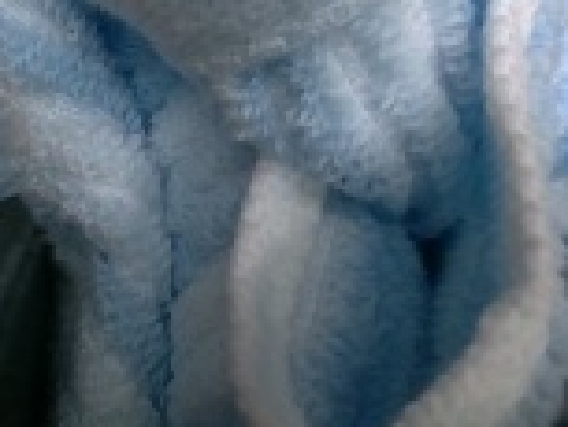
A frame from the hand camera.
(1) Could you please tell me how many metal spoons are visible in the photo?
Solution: There are no metal spoons visible.
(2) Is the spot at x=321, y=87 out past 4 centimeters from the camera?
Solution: Yep.
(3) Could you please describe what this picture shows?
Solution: It is a blurry close-up of soft, fluffy light blue fabric in loose folds, with whitish bands running through it and a dark area at the lower left.
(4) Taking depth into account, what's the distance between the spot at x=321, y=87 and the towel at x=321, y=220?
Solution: Approx. 1.3 centimeters.
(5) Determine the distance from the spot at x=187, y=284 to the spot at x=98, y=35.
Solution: Approx. 2.8 centimeters.
